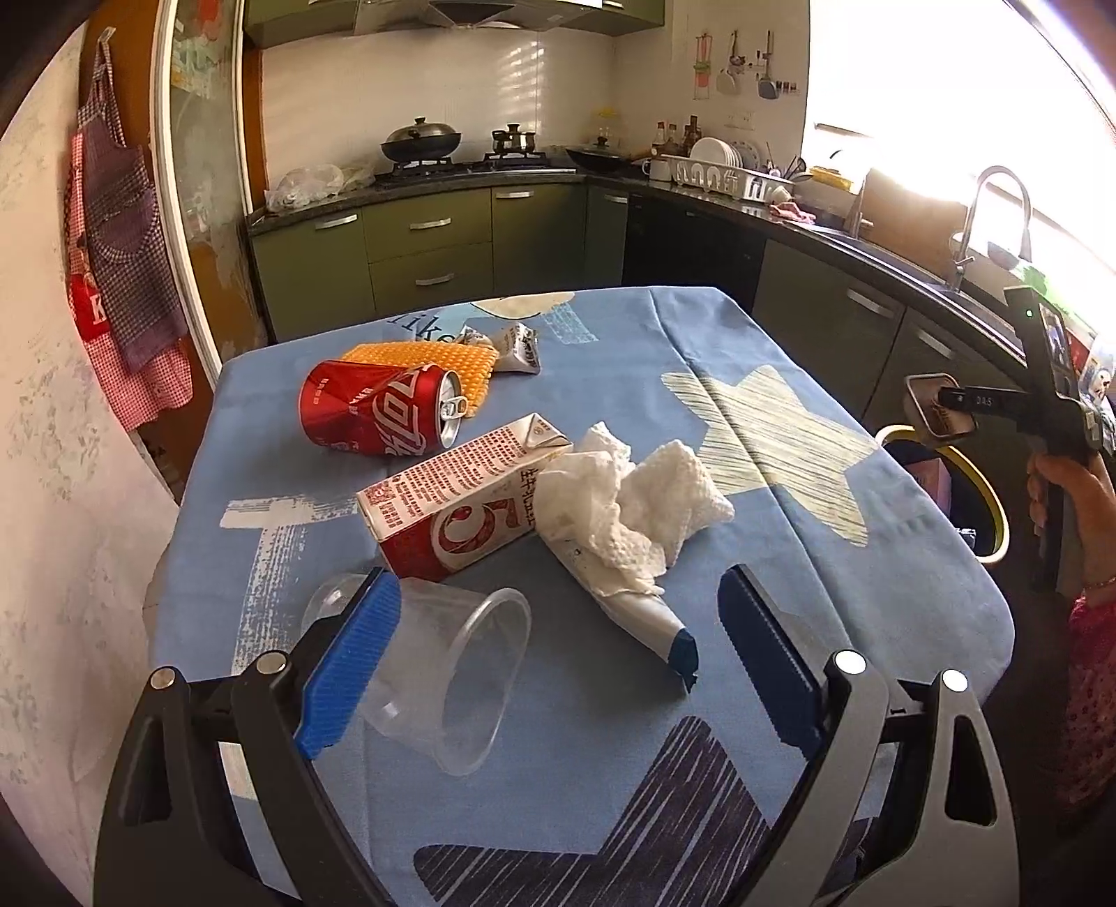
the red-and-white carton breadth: 60 millimetres.
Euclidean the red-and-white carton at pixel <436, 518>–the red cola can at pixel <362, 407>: 109 millimetres.
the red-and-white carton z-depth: 195 millimetres.
